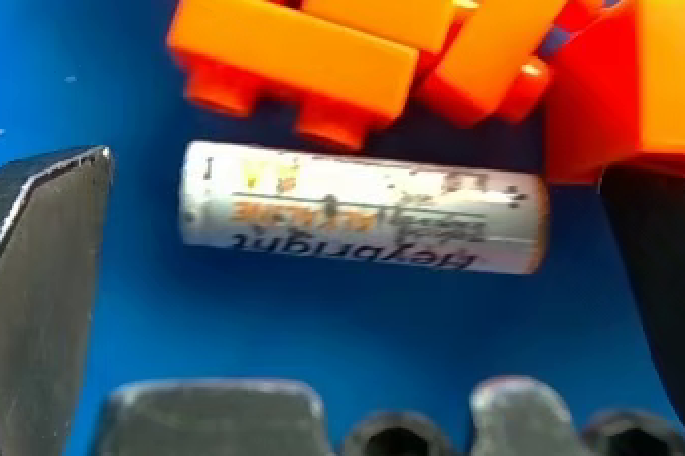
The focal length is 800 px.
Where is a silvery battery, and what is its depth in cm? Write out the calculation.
Position in the image: (252, 200)
Opposite edges: (182, 192), (547, 228)
Span in the image = √((547 - 182)² + (228 - 192)²) = 367 px
Real span ≈ 4.6 cm
Distance from the camera = focal length · real span / span in the image = 800 · 4.6 / 367 = 10.0 cm
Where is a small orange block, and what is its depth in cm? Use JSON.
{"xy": [667, 81], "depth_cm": 8.6}
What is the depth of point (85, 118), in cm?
11.1
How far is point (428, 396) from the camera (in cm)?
10.8
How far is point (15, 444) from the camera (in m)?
0.069
